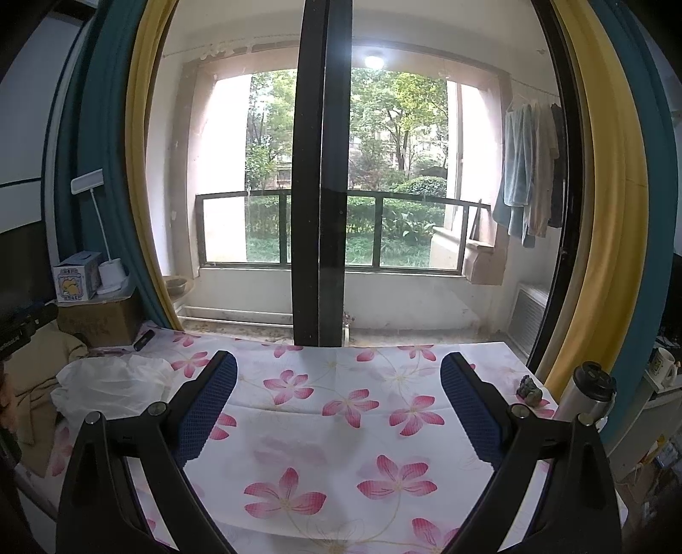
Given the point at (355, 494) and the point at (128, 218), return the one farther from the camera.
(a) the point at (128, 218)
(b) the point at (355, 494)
(a)
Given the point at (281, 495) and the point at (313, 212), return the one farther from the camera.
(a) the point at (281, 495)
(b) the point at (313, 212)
(b)
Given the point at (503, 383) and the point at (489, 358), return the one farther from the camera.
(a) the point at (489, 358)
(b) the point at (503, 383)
(a)
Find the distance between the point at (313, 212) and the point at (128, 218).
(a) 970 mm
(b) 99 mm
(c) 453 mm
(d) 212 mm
(c)
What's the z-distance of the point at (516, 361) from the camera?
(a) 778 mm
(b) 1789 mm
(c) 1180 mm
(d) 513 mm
(d)
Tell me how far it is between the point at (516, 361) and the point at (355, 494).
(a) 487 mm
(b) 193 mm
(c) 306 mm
(a)
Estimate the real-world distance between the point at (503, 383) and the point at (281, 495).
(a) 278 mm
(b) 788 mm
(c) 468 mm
(c)
